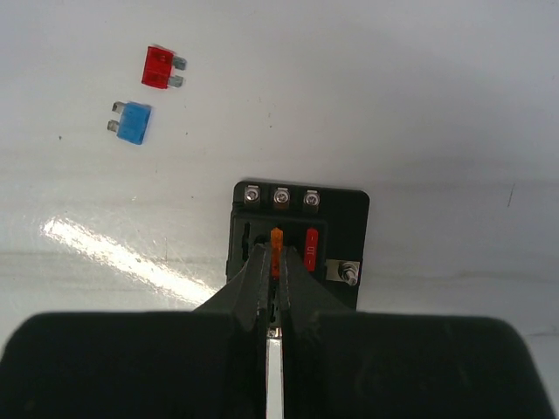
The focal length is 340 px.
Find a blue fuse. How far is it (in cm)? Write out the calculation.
Position in the image: (131, 128)
Endpoints: (123, 139), (133, 102)
Size in the image = √((133 − 123)² + (139 − 102)²) = 38 px
Actual size ≈ 2.0 cm
Distance from the camera = focal length × actual size ÷ size in the image = 340 × 2.0 ÷ 38 = 17.9 cm
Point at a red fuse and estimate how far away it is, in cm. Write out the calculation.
Position in the image: (162, 60)
Endpoints: (161, 88), (168, 50)
Size in the image = √((168 − 161)² + (88 − 50)²) = 39 px
Actual size ≈ 1.9 cm
Distance from the camera = focal length × actual size ÷ size in the image = 340 × 1.9 ÷ 39 = 16.6 cm
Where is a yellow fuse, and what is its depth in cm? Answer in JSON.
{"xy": [276, 233], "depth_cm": 15.5}
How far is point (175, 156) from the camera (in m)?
0.180
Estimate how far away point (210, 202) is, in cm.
18.3
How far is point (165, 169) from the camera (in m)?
0.181
